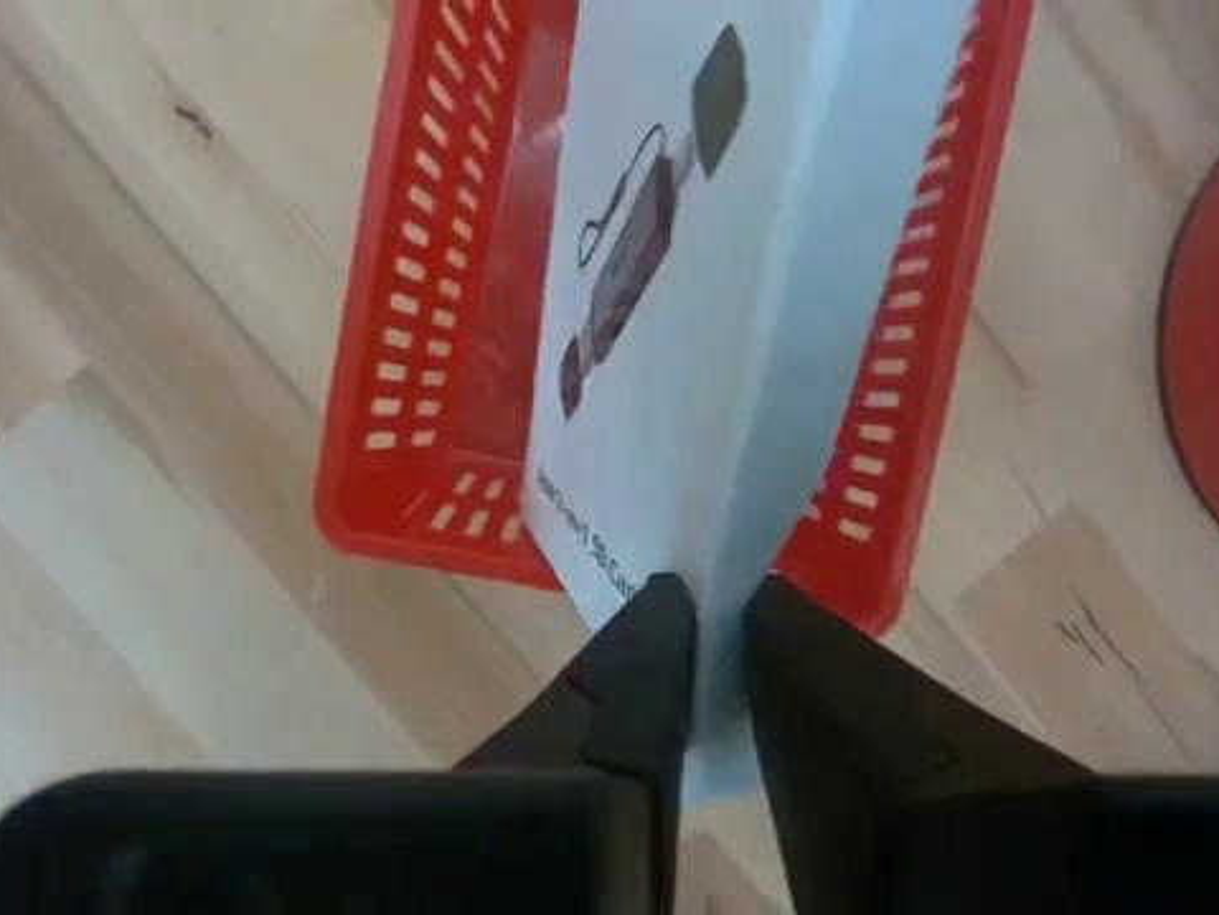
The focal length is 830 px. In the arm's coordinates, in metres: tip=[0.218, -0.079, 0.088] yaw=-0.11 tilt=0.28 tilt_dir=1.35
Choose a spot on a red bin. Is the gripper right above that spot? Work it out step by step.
Red bin: at (445, 382)
Spot straight below the gripper: (665, 502)
Gap right in the image: about -0.053 m
Gap up in the image: about 0.030 m
Image right, in the arm's axes = (cos(yaw), sin(yaw)) = (cos(-0.11), sin(-0.11)) = (0.994, -0.110)
Image up, in the arm's axes = (-sin(yaw), cos(yaw)) = (0.110, 0.994)
Move = gap right * image right + gap up * image up = -0.053 * (0.994, -0.110) + 0.030 * (0.110, 0.994) = (-0.049, 0.036) m
New position = tip + move = (0.218, -0.079) + (-0.049, 0.036) = (0.169, -0.043) m
Length of the move = sqrt((-0.049)^2 + 0.036^2) = 0.061 m
Lined up (within 0.02 m)? 0.061 >= 0.02, so no
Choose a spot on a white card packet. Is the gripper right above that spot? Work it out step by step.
White card packet: at (709, 280)
Spot straight below the gripper: (665, 502)
Gap right in the image: about -0.003 m
Gap up in the image: about 0.041 m
Image right, in the arm's axes = (cos(yaw), sin(yaw)) = (cos(-0.11), sin(-0.11)) = (0.994, -0.110)
Image up, in the arm's axes = (-sin(yaw), cos(yaw)) = (0.110, 0.994)
Move = gap right * image right + gap up * image up = -0.003 * (0.994, -0.110) + 0.041 * (0.110, 0.994) = (0.002, 0.041) m
New position = tip + move = (0.218, -0.079) + (0.002, 0.041) = (0.220, -0.038) m
Length of the move = sqrt(0.002^2 + 0.041^2) = 0.041 m
Lined up (within 0.02 m)? 0.041 >= 0.02, so no
